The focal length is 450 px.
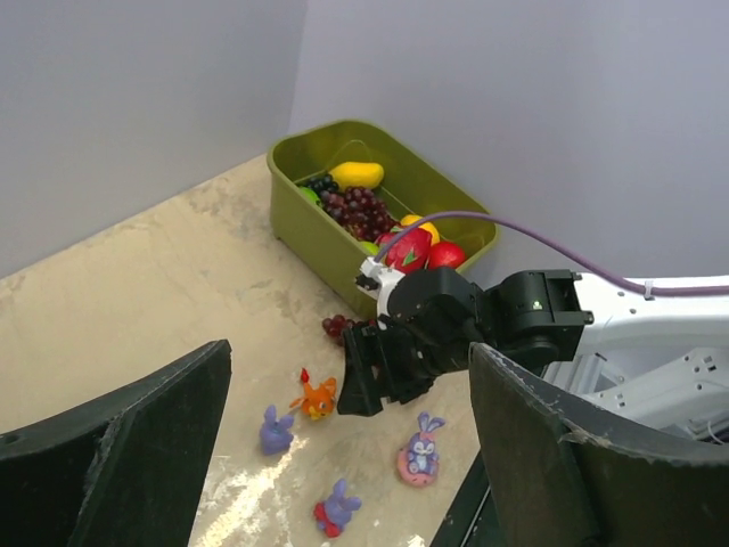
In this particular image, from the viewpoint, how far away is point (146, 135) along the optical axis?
27.72 inches

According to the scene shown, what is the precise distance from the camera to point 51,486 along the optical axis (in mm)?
63

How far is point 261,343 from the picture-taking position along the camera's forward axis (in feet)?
2.27

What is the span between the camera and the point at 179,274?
0.73 m

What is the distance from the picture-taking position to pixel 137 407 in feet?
0.29

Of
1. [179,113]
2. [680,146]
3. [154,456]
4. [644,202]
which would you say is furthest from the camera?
[179,113]

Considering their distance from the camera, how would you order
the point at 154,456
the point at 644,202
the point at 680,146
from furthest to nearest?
1. the point at 644,202
2. the point at 680,146
3. the point at 154,456

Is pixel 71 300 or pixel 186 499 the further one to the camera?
pixel 71 300

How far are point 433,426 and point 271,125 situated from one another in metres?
0.71

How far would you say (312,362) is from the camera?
694 mm

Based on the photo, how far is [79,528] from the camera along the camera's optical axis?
7.0 cm

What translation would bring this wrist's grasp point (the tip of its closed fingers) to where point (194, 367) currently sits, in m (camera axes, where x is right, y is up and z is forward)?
(-0.038, 0.001, -0.032)

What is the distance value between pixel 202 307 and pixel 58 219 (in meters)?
0.25

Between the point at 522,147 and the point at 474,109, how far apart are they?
0.10 meters

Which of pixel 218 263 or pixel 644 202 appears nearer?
pixel 644 202

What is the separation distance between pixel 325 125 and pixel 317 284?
0.985 ft

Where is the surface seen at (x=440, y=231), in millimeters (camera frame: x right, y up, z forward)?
(134, 89, 872)

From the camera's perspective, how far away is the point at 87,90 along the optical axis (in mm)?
584

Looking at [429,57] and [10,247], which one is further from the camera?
[429,57]

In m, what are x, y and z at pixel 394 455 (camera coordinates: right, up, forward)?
(0.033, -0.256, 0.636)

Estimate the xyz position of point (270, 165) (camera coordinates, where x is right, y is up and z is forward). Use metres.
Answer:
(-0.162, 0.178, 0.709)

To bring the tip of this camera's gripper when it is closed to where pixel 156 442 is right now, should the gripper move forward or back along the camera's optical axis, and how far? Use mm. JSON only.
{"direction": "back", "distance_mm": 53}

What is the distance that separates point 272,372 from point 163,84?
1.541ft

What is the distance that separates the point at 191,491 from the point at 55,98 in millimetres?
635

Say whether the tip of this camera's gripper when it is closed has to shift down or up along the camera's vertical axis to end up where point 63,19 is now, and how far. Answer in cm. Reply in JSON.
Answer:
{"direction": "up", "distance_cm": 32.4}

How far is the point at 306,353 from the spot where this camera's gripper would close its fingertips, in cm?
57.0

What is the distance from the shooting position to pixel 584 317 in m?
0.38
